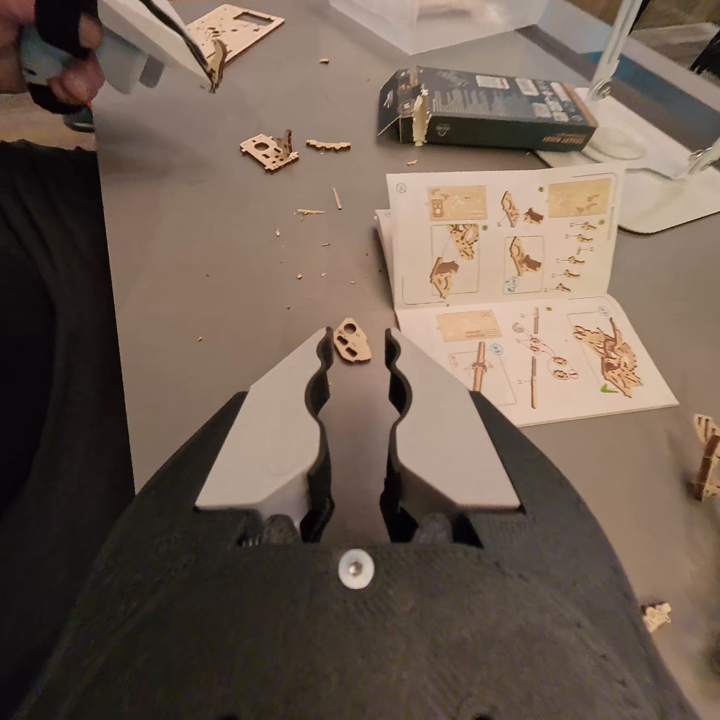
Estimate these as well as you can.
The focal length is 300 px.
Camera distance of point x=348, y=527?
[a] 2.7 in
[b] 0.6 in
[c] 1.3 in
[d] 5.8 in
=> [d]
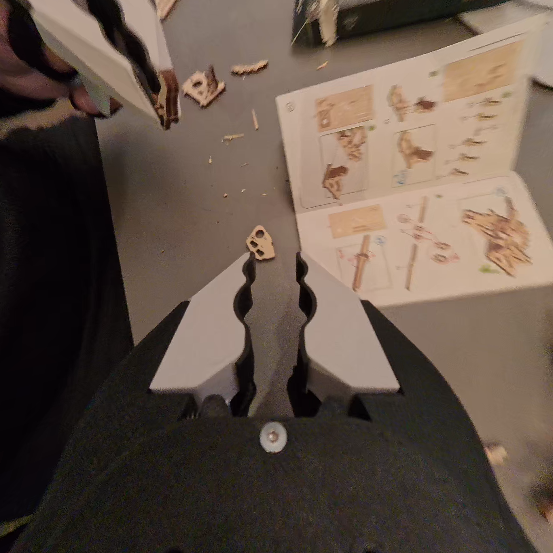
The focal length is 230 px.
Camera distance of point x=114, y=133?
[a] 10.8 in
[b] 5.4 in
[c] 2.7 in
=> [a]
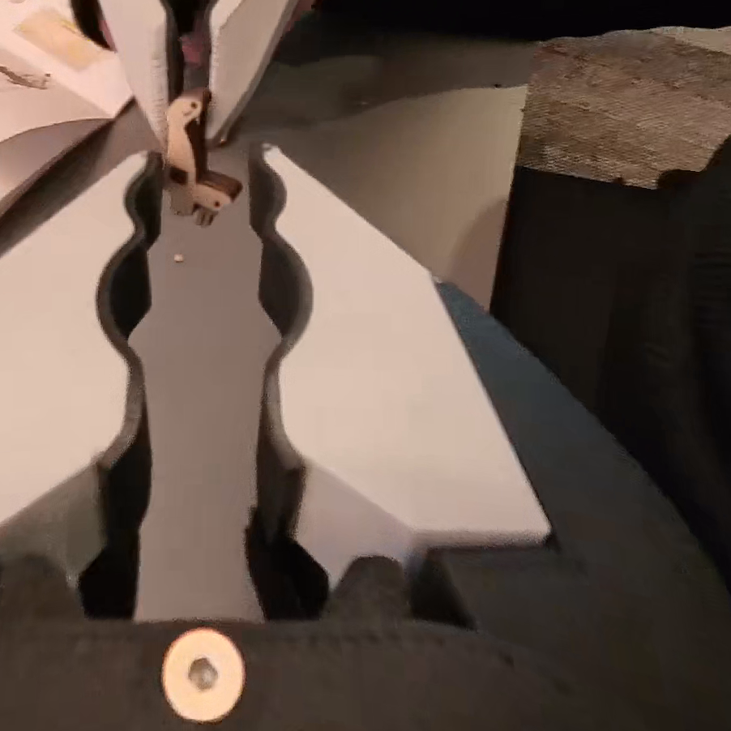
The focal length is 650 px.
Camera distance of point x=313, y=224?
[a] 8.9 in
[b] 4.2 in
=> [b]
